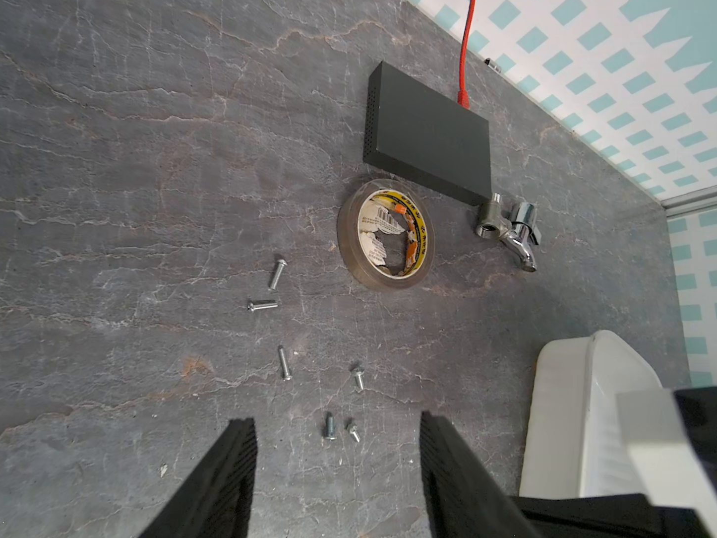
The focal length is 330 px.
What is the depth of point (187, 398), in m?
0.221
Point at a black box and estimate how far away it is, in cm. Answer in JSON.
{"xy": [426, 137], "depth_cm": 34.8}
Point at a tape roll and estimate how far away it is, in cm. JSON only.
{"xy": [383, 192], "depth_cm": 31.5}
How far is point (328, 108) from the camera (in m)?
0.327
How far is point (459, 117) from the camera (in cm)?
37.9
